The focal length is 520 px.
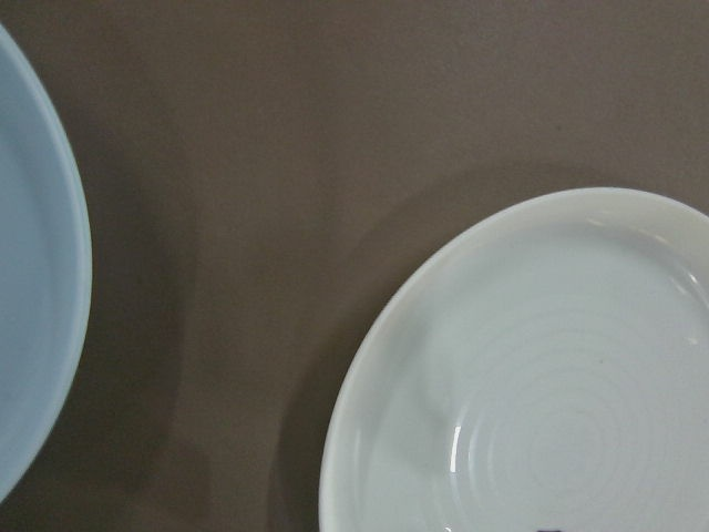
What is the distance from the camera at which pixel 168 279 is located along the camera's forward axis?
15.1 centimetres

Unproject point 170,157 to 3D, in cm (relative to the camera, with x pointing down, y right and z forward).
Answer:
(-3.4, -5.2, 14.8)

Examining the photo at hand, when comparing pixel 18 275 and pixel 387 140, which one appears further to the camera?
pixel 387 140

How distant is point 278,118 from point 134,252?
57 millimetres

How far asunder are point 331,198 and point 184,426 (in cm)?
8.0

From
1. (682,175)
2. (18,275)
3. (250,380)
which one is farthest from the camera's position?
(682,175)

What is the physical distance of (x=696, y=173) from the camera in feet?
0.62

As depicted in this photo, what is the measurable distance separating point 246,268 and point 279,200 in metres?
0.02

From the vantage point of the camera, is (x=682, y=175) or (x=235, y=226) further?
(x=682, y=175)

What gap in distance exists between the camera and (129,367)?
0.493ft

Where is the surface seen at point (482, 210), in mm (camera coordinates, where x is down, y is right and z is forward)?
(-21, 42, 170)

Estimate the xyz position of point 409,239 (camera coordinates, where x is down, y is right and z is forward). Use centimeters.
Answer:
(-1.1, 1.7, 16.4)

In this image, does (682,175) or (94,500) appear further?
(682,175)

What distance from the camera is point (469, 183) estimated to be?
16.7 cm

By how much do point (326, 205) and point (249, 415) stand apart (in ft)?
0.22

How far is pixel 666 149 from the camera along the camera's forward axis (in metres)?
0.18

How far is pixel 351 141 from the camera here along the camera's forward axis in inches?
6.21

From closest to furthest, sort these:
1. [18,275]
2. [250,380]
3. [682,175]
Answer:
1. [18,275]
2. [250,380]
3. [682,175]

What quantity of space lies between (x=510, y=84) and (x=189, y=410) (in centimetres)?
14.2

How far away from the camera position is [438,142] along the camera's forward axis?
164mm

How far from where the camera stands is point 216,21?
5.80 inches

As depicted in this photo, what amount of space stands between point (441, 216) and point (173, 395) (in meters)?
0.10

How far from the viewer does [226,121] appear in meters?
0.15
